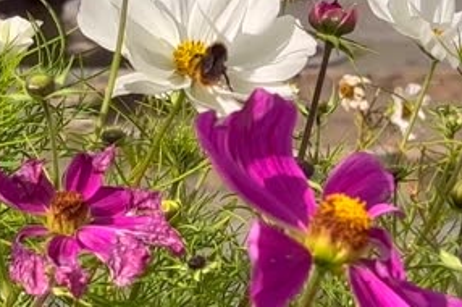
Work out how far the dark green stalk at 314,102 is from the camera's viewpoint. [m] about 0.840 metres
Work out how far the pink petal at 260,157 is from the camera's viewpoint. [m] about 0.704 metres
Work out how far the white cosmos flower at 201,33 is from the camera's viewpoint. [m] about 0.831 metres
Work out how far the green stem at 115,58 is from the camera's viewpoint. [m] about 0.792 metres
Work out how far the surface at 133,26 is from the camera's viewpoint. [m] about 0.814 metres
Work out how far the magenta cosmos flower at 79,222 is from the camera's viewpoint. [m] about 0.749 metres
